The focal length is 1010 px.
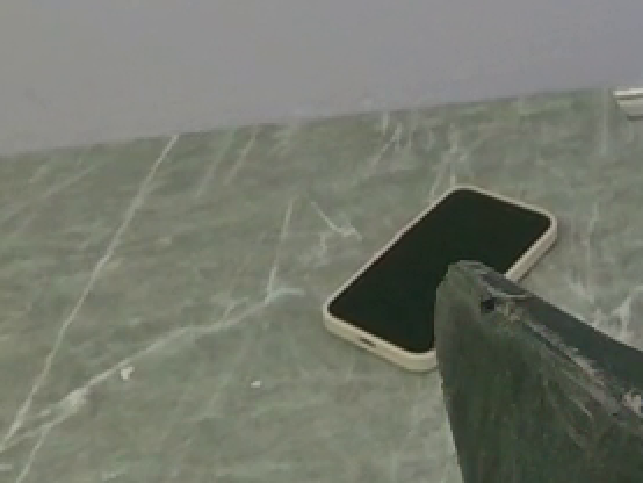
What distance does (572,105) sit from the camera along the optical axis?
75.8 centimetres

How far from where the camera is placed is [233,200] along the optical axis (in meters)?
0.699

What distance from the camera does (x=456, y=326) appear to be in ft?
0.463

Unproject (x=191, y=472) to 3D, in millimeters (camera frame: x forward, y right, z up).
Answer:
(519, -67, -117)

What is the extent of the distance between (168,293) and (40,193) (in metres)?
0.162

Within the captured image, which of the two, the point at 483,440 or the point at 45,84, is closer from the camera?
the point at 483,440

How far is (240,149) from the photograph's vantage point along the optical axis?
2.469 ft

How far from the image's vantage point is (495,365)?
0.125 metres

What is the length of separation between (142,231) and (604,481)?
0.604m

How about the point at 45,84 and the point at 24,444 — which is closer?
the point at 24,444

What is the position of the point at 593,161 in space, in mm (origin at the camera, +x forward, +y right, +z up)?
(700, 178, 55)

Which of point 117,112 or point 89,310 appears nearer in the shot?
point 89,310

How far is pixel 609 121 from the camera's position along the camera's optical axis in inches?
28.97

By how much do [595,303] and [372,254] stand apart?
0.133m

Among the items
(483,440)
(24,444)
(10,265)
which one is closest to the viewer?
(483,440)

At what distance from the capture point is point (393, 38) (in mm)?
746

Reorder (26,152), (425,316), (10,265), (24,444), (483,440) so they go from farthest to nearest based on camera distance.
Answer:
1. (26,152)
2. (10,265)
3. (425,316)
4. (24,444)
5. (483,440)

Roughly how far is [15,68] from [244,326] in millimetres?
294

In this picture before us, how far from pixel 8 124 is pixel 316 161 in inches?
9.75

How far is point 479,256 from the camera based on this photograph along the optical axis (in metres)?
0.614

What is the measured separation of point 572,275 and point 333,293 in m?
0.139

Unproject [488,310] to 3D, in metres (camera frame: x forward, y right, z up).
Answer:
(0.127, 0.020, -0.008)

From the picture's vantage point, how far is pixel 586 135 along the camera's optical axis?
72.4 cm
